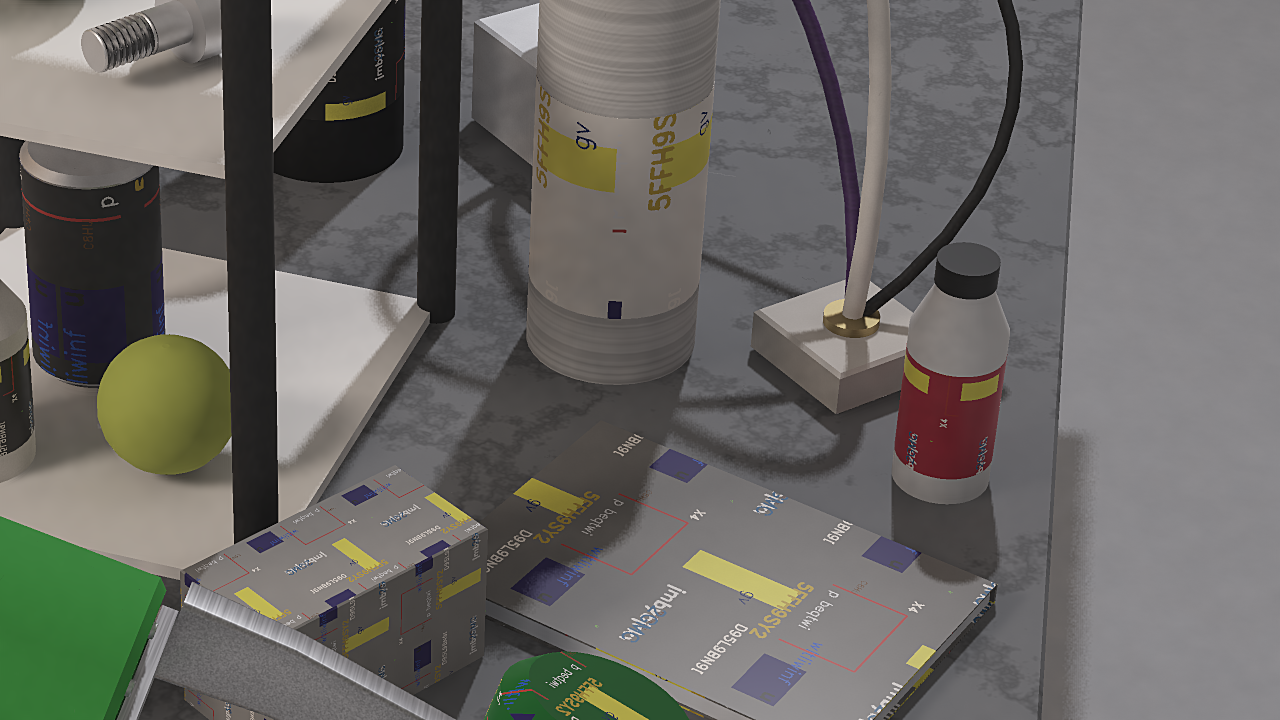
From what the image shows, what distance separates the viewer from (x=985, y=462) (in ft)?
4.908

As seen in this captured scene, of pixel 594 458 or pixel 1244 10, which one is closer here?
pixel 594 458

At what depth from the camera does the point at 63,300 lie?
4.918 feet

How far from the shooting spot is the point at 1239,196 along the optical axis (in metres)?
3.579

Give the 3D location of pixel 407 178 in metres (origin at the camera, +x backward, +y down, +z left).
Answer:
(-1.729, -0.102, 0.130)

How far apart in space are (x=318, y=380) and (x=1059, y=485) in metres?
1.646

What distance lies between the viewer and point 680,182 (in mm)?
1516

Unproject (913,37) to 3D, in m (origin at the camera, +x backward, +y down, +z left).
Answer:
(-1.902, -0.199, -0.169)

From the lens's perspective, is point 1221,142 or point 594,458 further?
point 1221,142

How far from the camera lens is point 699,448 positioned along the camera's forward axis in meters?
1.527

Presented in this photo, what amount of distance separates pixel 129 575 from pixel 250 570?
44.6 cm

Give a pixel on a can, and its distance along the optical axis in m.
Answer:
(90, 258), 1.484 m

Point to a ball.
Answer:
(166, 404)

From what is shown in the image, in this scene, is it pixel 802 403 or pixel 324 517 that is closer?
pixel 324 517

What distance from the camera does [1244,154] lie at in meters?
3.662

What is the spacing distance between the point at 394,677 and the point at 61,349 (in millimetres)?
287

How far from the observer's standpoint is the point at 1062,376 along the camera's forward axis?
3.246m

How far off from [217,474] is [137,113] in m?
0.225

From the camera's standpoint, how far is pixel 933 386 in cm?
146.4
